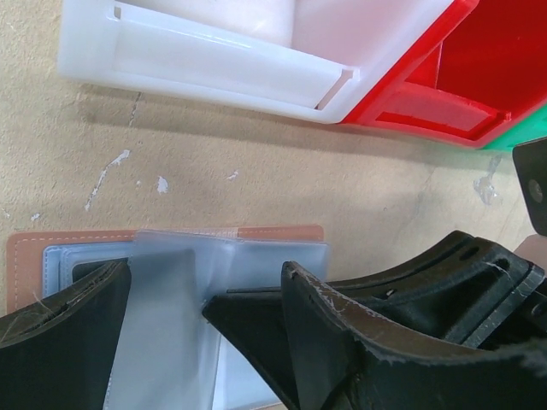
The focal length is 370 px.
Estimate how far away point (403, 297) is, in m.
0.13
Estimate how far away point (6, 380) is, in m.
0.06
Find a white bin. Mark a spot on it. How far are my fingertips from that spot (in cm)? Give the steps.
Where the fingertips would meet: pixel (202, 270), depth: about 14.8 cm
White bin: pixel (292, 60), depth: about 13.6 cm
Ahead = object depth - fingertip depth = 13.6 - 14.8 = -1.2 cm
Right of the fingertips: about 3.4 cm
Down from the fingertips: about -8.0 cm
Straight-line distance = sqrt(ahead^2 + right^2 + down^2) = sqrt((-1.2)^2 + 3.4^2 + (-8.0)^2) = 8.8 cm
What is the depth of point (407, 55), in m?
0.14
